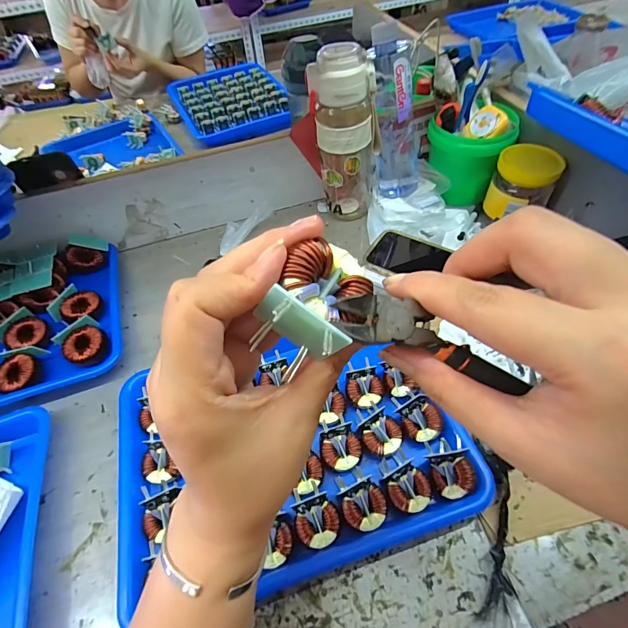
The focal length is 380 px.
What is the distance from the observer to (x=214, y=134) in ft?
2.650

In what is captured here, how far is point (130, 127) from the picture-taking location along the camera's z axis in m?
0.845

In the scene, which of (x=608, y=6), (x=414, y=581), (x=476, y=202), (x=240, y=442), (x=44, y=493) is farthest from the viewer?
(x=608, y=6)

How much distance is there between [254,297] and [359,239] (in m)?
0.484

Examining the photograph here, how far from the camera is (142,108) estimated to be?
894mm

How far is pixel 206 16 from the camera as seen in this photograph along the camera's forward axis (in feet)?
5.919

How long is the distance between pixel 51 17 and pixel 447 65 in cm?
108.3

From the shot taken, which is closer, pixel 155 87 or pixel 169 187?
pixel 169 187

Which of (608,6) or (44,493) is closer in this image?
(44,493)

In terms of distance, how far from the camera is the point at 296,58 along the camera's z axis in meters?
0.545

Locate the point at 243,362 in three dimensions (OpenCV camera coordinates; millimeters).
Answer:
(-32, 22, 168)

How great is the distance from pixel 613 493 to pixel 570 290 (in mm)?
66

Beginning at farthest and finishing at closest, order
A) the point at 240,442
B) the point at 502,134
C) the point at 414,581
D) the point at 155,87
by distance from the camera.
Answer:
the point at 155,87 → the point at 502,134 → the point at 414,581 → the point at 240,442

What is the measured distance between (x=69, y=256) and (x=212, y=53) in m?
1.712

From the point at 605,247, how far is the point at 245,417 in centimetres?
13.5

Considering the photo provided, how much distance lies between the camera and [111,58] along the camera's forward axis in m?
0.889

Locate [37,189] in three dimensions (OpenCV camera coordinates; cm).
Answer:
(-38.1, -17.1, 51.9)

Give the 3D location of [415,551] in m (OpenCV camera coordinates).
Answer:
(0.090, 0.210, 0.334)

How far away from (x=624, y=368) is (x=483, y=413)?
0.049m

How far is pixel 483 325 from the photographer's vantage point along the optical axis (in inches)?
4.95

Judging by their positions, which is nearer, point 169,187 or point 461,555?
point 461,555

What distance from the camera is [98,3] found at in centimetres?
96.0

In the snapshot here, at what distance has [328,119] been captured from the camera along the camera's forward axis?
1.711 ft
